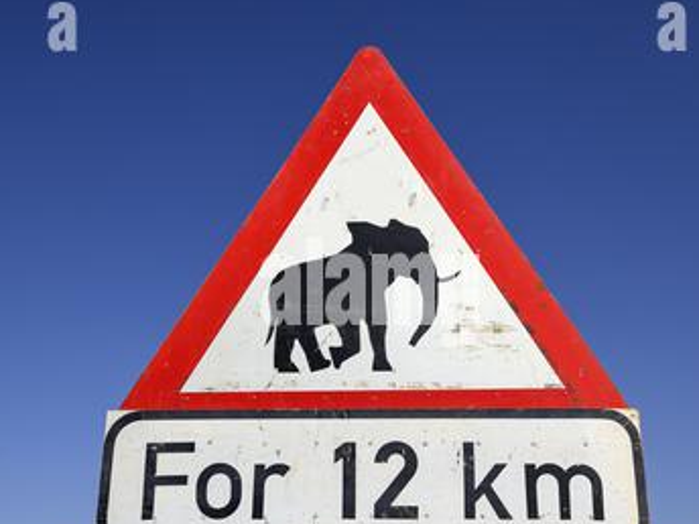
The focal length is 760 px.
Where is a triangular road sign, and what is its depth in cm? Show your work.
Pixel: (374, 212)
Endpoints: (208, 277), (549, 293)
Span in pixels = sqrt((549 - 208)^2 + (293 - 277)^2) = 341 px
Actual span: about 85.4 cm
Depth = focal length * actual span / span in pixels = 760 * 85.4 / 341 = 190.3 cm
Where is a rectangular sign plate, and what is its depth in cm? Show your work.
Pixel: (372, 484)
Endpoints: (100, 484), (641, 480)
Span in pixels = sqrt((641 - 100)^2 + (484 - 480)^2) = 541 px
Actual span: about 123.9 cm
Depth = focal length * actual span / span in pixels = 760 * 123.9 / 541 = 174.1 cm
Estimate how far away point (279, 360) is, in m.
1.848
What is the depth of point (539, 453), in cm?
174.8
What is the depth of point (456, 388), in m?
1.809
